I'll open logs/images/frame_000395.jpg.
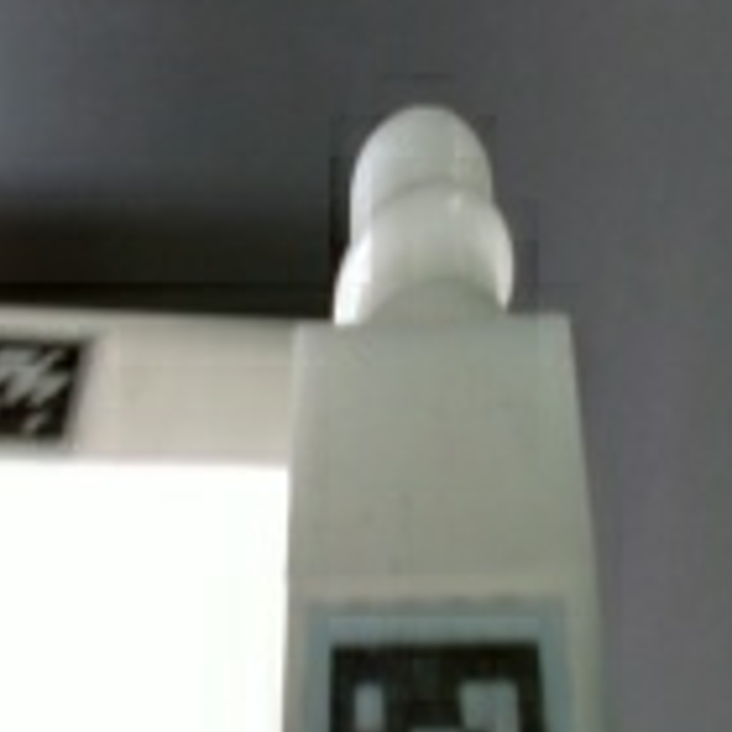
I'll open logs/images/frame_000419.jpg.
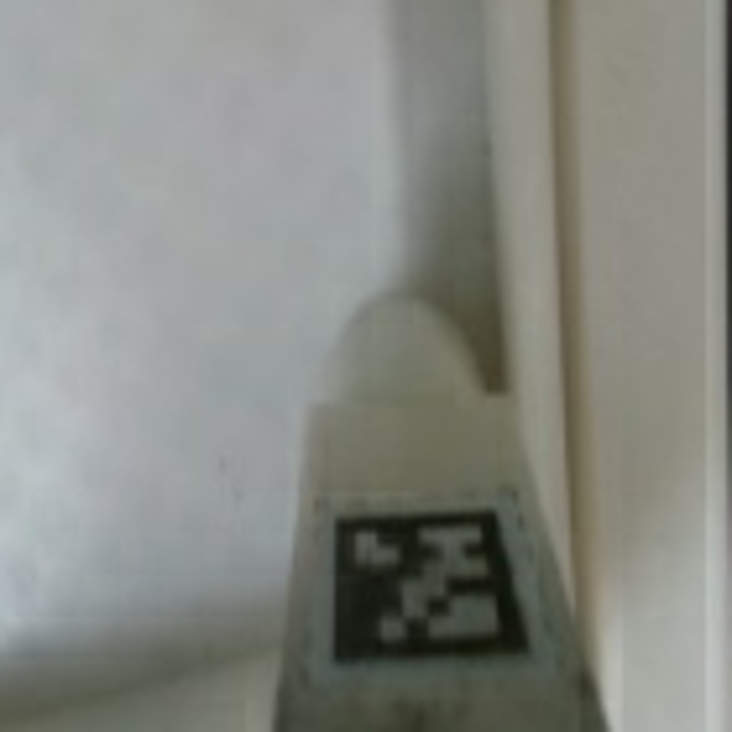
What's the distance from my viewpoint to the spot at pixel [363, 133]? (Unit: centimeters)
14.0 cm
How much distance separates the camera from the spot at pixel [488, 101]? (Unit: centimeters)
13.9 cm
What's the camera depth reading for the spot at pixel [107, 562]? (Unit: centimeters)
15.3 cm
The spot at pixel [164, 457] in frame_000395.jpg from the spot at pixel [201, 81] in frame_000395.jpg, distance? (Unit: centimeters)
4.2 cm
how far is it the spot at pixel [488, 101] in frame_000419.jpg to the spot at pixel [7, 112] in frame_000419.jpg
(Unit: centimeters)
8.0 cm
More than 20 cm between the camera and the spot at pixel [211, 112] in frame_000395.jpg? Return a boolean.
false
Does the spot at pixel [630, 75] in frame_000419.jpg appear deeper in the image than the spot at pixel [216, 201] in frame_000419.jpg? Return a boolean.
false
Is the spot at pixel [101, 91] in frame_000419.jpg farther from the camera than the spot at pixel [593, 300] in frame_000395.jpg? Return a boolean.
false
